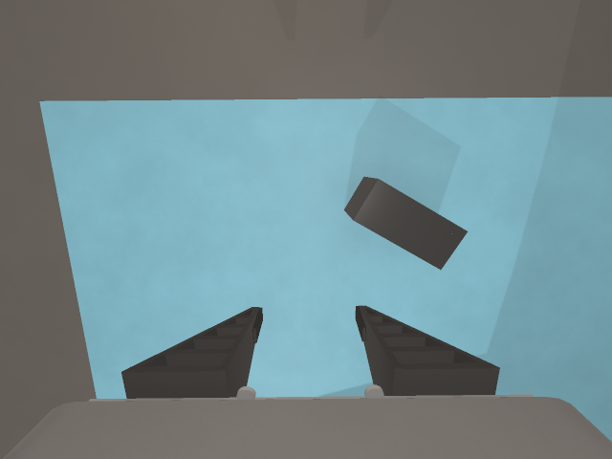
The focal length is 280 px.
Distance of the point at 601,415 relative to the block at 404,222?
13.1 inches
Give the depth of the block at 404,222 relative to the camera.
8.1 inches
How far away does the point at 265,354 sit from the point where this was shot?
11.3 inches
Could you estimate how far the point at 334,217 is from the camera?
10.1 inches
